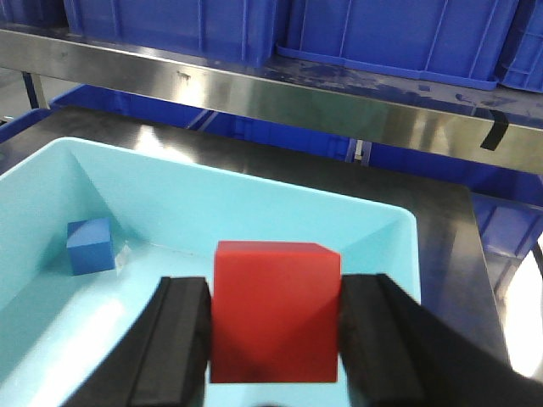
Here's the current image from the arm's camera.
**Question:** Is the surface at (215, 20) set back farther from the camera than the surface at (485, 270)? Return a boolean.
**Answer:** true

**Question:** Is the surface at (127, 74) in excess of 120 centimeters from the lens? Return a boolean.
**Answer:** false

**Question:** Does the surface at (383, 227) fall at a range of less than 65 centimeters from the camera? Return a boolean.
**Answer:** true

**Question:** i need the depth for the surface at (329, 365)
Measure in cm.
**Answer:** about 11.1 centimeters

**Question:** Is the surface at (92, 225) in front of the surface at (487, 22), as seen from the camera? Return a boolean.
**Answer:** true

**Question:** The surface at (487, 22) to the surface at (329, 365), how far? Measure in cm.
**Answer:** about 64.8 centimeters

